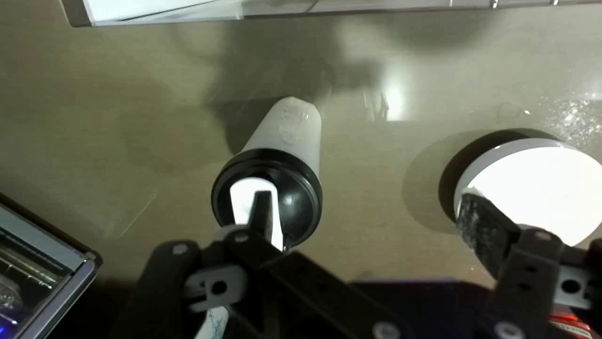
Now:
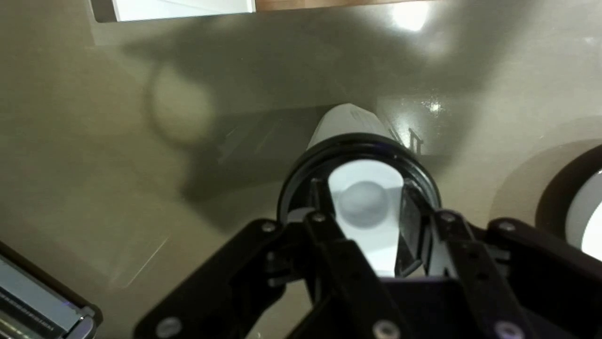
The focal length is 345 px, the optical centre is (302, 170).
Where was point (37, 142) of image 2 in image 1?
[32, 122]
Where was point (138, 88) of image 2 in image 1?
[111, 79]
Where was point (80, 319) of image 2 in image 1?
[83, 261]
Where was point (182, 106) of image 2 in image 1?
[149, 95]
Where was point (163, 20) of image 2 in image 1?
[126, 23]
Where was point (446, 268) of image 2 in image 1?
on the gripper
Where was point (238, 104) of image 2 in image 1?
[195, 94]
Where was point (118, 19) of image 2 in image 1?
[88, 21]
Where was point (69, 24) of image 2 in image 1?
[48, 25]
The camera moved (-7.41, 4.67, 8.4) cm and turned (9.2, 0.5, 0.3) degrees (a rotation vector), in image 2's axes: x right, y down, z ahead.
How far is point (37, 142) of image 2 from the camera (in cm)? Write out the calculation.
In image 1: (32, 122)
Lens distortion: small
Without the rotation = (32, 122) rotated by (-9.2, -0.5, -0.3) degrees = (29, 179)
Disparity in y = 179 - 142 = 37 px
Pixels from centre = 179 - 170 = 9 px
Depth = (focal length · move down - pixels from centre · move ahead) / disparity = (345 · 4.67 - 9 · 8.4) / 37 = (1611.15 - 75.6) / 37 = 1535.55 / 37 = 41.5 cm
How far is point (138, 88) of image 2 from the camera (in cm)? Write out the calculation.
In image 1: (111, 79)
Lens distortion: small
Without the rotation = (111, 79) rotated by (-9.2, -0.5, -0.3) degrees = (112, 137)
Disparity in y = 137 - 88 = 49 px
Pixels from centre = 137 - 170 = -33 px
Depth = (focal length · move down - pixels from centre · move ahead) / disparity = (345 · 4.67 - (-33) · 8.4) / 49 = (1611.15 - (-277.2)) / 49 = 1888.35 / 49 = 38.5 cm
